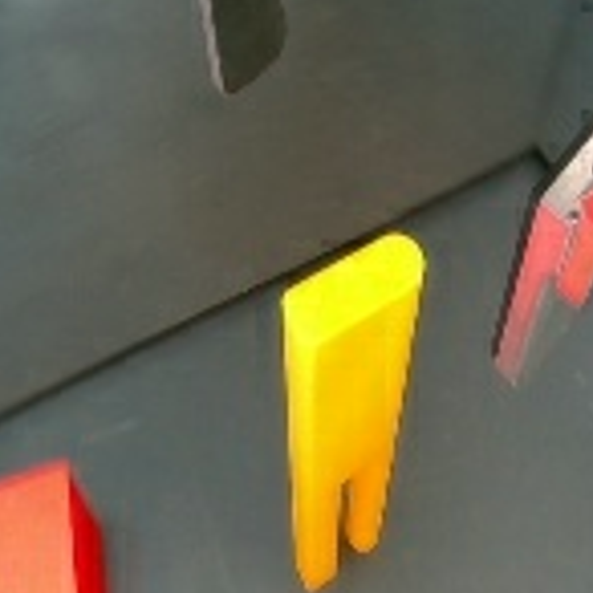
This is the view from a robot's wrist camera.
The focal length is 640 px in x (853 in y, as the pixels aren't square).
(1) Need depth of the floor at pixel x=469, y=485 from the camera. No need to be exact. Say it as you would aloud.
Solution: Thirty centimetres
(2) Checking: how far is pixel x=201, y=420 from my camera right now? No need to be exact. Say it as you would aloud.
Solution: Thirty-two centimetres
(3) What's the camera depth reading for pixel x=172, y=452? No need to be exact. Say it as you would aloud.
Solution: Thirty-one centimetres
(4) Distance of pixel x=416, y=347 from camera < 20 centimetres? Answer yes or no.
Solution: No
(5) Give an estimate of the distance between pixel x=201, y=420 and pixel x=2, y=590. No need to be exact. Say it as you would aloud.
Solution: Eleven centimetres
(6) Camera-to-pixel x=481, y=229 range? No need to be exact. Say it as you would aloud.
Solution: Thirty-seven centimetres
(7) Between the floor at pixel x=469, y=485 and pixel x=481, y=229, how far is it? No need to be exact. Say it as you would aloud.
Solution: Thirteen centimetres
